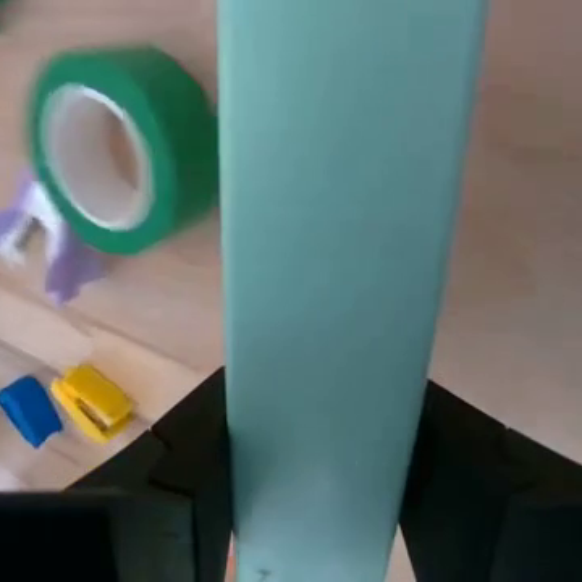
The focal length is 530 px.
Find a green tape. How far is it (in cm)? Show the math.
Pixel: (125, 83)
Edge pixels: (117, 49), (130, 252)
Apparent size = √((130 − 117)² + (252 − 49)²) = 203 px
True size ≈ 6.0 cm
Depth = focal length × true size / apparent size = 530 × 6.0 / 203 = 15.7 cm
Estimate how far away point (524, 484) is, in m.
0.059
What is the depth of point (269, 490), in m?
0.080
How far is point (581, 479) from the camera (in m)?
0.060
